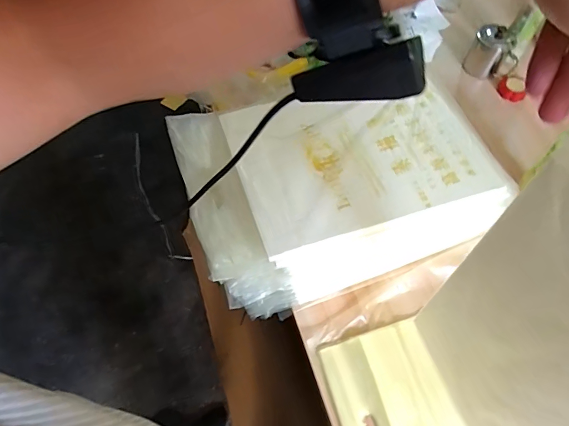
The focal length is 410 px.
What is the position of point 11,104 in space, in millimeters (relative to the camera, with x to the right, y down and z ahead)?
(-143, -57, 212)

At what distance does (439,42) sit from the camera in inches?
38.99

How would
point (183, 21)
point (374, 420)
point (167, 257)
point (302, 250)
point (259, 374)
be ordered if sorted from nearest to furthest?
1. point (183, 21)
2. point (302, 250)
3. point (374, 420)
4. point (259, 374)
5. point (167, 257)

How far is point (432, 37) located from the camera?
3.201 ft

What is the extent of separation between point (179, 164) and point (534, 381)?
505 mm

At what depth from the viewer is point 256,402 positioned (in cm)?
135.6

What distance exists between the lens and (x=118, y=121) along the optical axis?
1772mm

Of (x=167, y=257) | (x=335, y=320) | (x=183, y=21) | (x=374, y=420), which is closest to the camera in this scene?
(x=183, y=21)

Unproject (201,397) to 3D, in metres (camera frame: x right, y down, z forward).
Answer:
(-0.281, 0.624, 1.370)

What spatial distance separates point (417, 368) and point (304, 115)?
1.445 feet

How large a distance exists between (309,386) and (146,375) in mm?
555

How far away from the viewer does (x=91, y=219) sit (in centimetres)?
161.5

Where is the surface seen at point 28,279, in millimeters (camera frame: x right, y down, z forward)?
(-943, 246, 1490)

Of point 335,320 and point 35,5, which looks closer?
point 35,5

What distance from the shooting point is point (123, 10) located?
0.204 metres

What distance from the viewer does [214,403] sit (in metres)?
1.362

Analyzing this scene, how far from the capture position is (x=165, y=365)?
1407 mm

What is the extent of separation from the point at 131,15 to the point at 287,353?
1.335m

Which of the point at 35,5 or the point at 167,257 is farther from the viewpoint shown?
the point at 167,257

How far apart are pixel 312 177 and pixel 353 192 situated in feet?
0.205

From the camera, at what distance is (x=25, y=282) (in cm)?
148.7

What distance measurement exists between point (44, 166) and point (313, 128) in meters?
1.598

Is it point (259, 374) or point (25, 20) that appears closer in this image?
point (25, 20)
